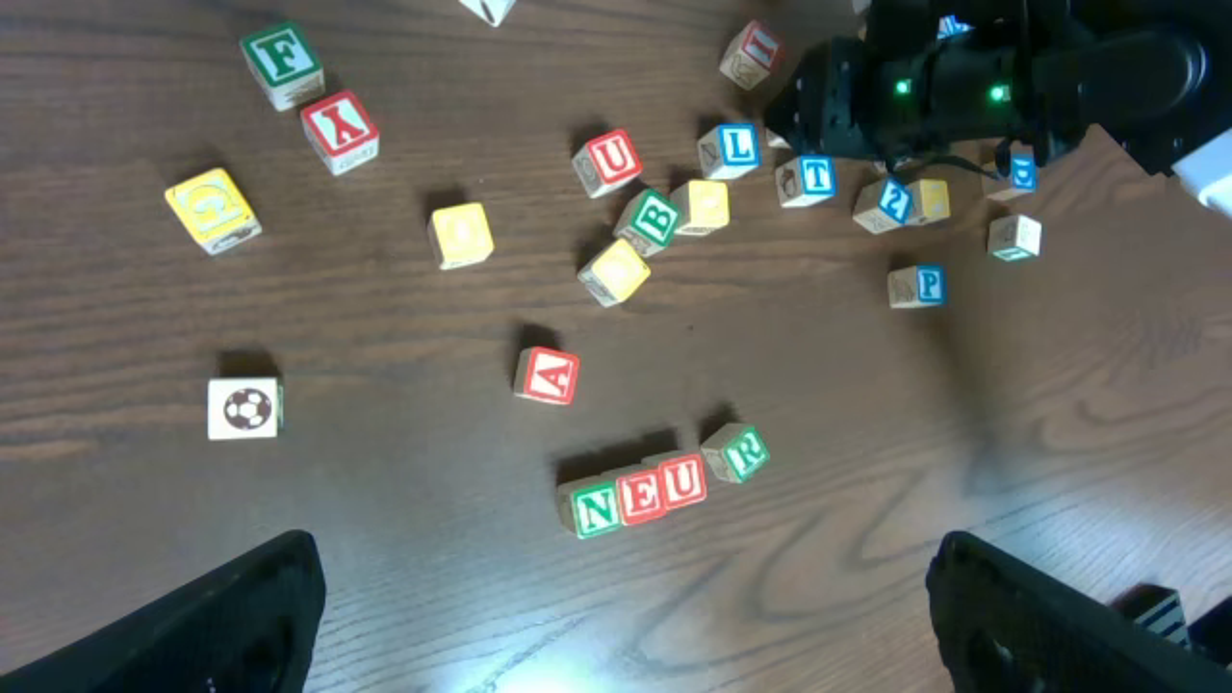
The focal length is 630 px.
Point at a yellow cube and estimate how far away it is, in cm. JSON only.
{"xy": [459, 233], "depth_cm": 35.9}
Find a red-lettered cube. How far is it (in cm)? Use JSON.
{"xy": [545, 382], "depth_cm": 37.3}
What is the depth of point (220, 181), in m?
0.316
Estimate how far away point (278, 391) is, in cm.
32.2
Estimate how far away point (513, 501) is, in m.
0.392
